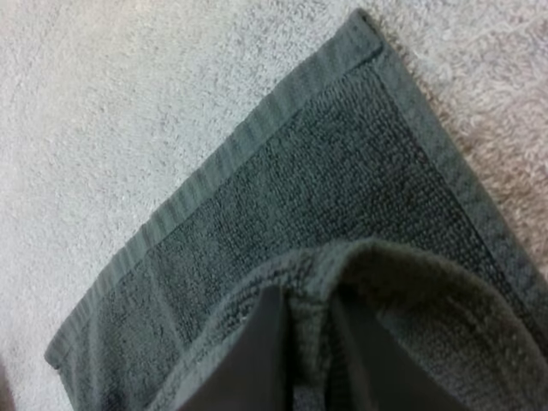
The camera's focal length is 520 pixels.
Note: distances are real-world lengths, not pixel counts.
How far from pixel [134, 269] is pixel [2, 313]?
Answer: 177 mm
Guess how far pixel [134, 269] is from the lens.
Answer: 267 mm
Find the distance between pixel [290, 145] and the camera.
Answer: 195 mm
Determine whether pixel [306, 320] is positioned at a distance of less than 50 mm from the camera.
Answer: no
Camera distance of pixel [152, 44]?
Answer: 240 mm
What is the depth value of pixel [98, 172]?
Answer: 281 mm
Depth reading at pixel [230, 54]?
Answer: 210 mm
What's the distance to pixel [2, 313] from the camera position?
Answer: 382 mm
